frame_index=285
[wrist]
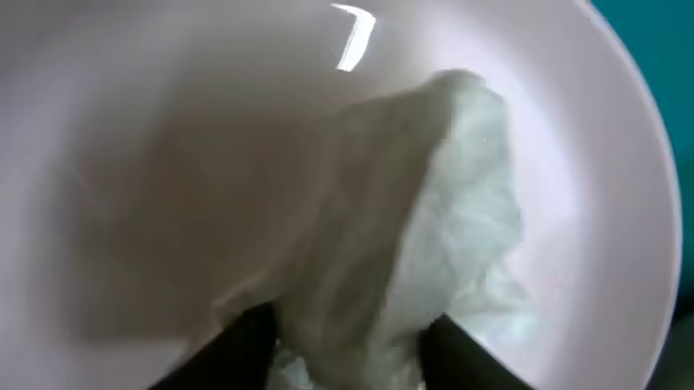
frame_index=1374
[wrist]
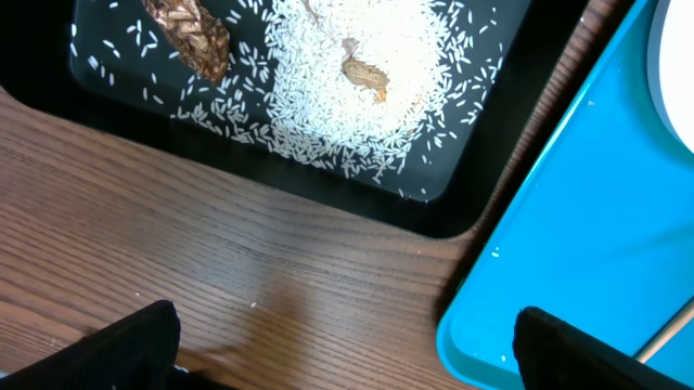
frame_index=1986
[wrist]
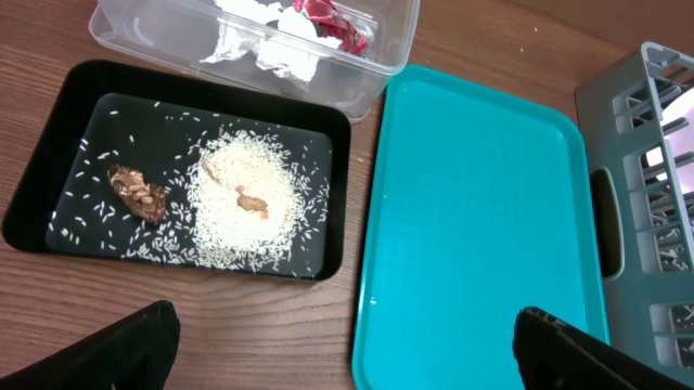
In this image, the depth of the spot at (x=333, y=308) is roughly 34.9 centimetres.
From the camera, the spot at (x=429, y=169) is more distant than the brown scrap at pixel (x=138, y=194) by 12.4 centimetres.
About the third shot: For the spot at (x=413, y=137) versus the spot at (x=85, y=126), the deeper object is the spot at (x=413, y=137).
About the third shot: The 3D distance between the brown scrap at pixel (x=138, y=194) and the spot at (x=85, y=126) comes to 10.0 centimetres.
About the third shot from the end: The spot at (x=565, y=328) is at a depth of 11.0 centimetres.
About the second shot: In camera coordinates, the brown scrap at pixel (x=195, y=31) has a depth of 18.1 centimetres.
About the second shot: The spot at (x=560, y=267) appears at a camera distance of 26.2 centimetres.
